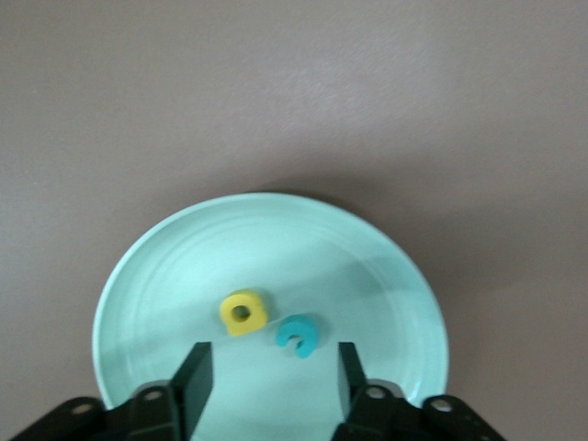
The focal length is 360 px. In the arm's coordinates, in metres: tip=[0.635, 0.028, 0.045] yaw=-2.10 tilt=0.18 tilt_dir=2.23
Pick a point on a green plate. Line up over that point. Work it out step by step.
Green plate: pixel (165, 267)
Spot straight below the gripper: (283, 315)
Error right in the picture: about -0.064 m
Error up in the picture: about 0.031 m
Picture right, in the arm's axes = (cos(yaw), sin(yaw)) = (cos(-2.10), sin(-2.10)) = (-0.505, -0.863)
Picture up, in the arm's axes = (-sin(yaw), cos(yaw)) = (0.863, -0.505)
Move = error right * picture right + error up * picture up = -0.064 * (-0.505, -0.863) + 0.031 * (0.863, -0.505) = (0.059, 0.040) m
Target = tip + move = (0.635, 0.028) + (0.059, 0.040) = (0.694, 0.068) m
Length of the move = sqrt(0.059^2 + 0.040^2) = 0.071 m
Lined up to begin with (within 0.02 m)? 0.071 >= 0.02, so no
